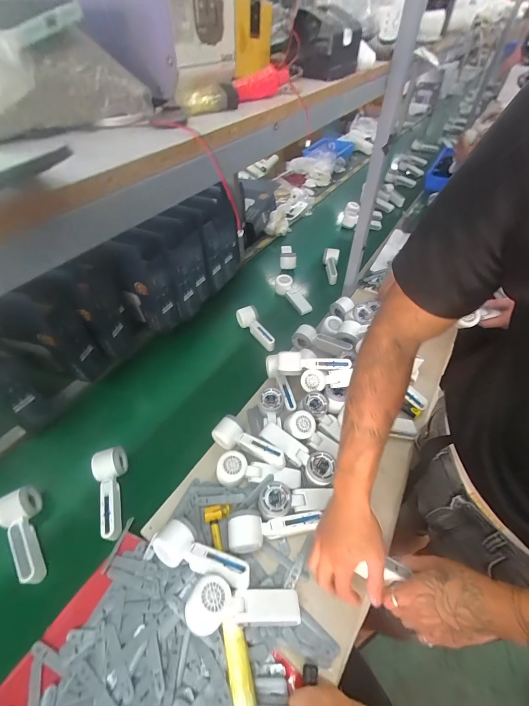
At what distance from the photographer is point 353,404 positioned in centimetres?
42.9

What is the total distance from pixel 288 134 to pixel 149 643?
741 mm

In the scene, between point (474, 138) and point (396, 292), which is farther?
point (474, 138)

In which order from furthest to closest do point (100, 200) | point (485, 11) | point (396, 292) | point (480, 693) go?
1. point (485, 11)
2. point (480, 693)
3. point (396, 292)
4. point (100, 200)

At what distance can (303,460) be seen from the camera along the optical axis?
607 mm

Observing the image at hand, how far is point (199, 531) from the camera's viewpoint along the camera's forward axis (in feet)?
1.748

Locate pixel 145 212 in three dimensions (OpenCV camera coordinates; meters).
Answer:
(-0.104, -0.123, 0.264)

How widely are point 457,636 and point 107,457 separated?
62.2 cm

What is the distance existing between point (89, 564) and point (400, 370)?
0.689 m

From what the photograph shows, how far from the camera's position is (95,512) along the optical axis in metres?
0.649

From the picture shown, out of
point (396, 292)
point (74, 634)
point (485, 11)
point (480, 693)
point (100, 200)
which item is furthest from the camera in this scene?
point (485, 11)

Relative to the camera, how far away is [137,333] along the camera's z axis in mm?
871

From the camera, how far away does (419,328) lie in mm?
353

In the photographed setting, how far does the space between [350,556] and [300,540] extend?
6.23 inches

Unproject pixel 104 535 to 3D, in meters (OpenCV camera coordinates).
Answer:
(-0.280, 0.319, 0.527)

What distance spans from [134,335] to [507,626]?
35.71 inches

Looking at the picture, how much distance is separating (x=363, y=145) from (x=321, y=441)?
2.251m

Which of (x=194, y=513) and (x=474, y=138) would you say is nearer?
(x=194, y=513)

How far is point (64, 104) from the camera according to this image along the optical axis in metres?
0.260

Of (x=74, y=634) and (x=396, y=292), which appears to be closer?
(x=396, y=292)

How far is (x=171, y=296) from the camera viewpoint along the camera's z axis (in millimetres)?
858

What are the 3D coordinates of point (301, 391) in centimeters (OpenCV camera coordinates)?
(9.0, 9.4, 73.8)

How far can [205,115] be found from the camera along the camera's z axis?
0.330 meters
